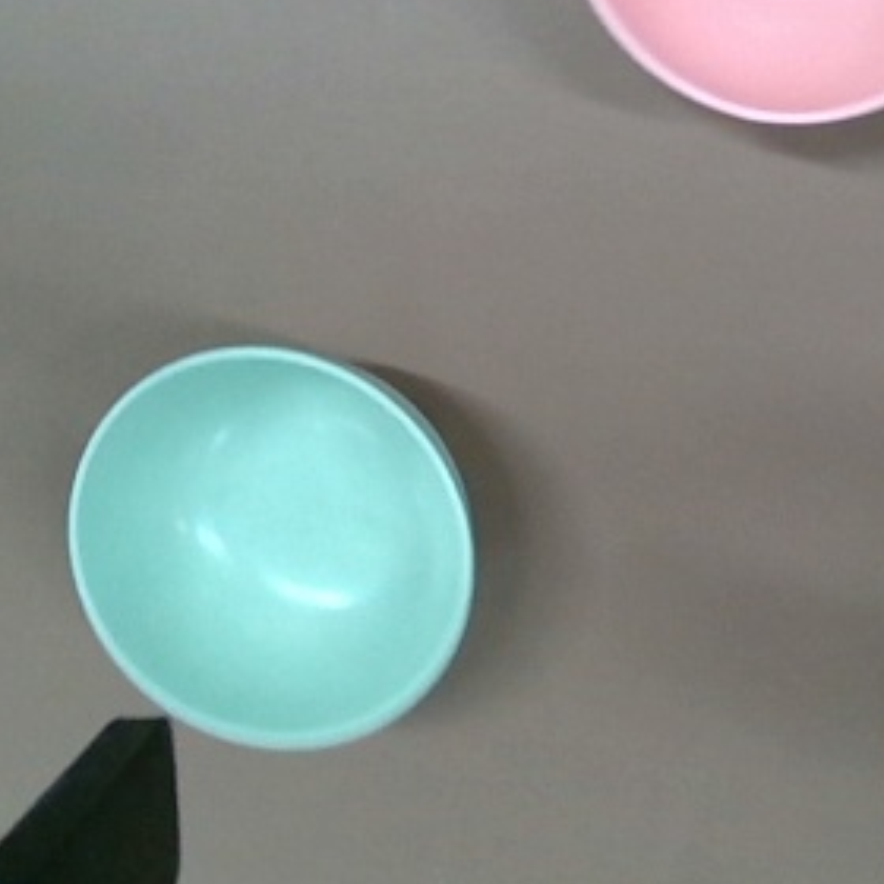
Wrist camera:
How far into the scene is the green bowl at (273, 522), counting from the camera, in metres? 0.449 metres
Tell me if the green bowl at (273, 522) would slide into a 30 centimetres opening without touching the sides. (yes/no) yes
